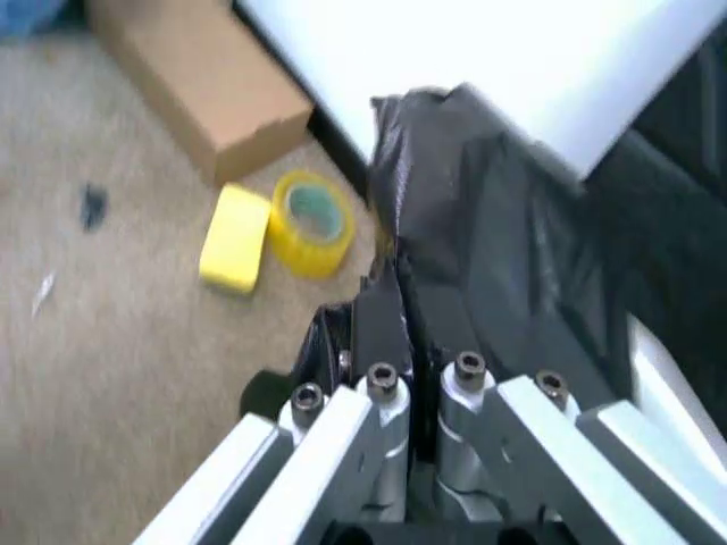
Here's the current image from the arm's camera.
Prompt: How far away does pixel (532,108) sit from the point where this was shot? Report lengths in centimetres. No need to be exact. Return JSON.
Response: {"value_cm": 44}

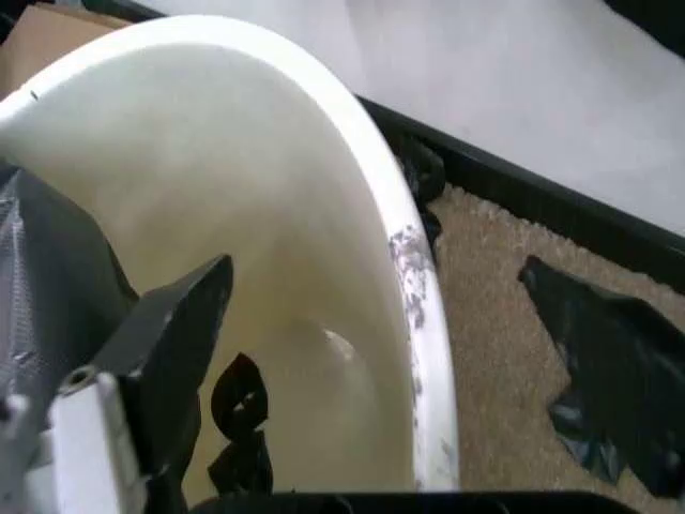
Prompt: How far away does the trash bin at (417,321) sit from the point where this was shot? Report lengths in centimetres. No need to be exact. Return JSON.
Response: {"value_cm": 9}

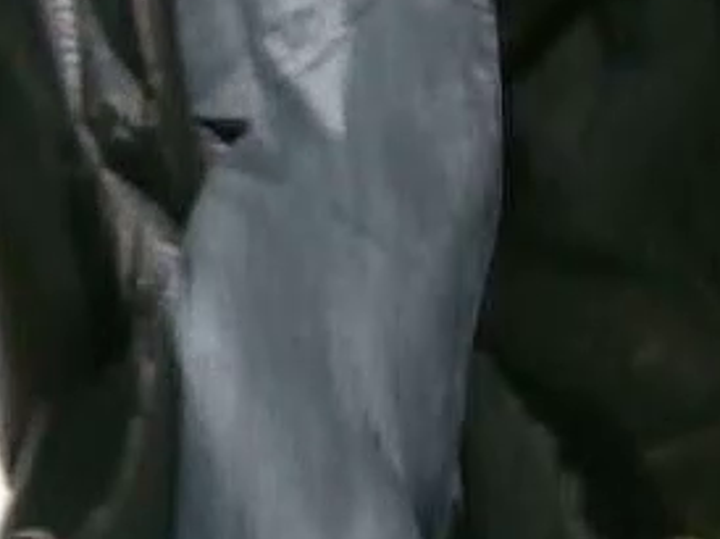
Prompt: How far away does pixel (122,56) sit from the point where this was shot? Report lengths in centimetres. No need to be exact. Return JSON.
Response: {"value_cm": 13}

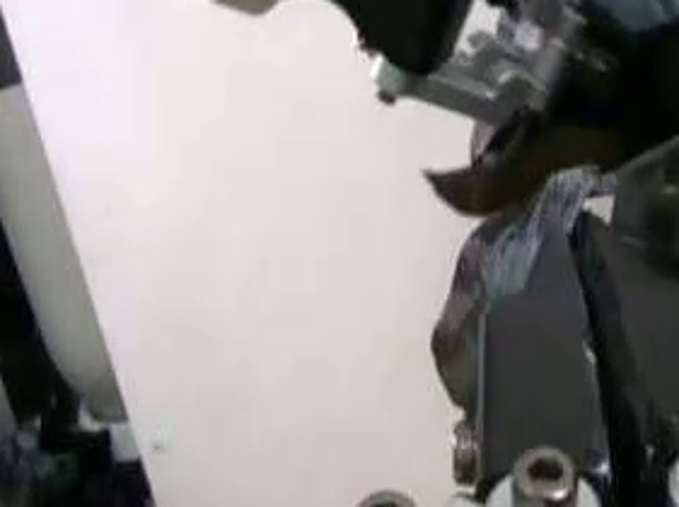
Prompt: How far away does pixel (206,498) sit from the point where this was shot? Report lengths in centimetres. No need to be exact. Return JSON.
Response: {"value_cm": 83}

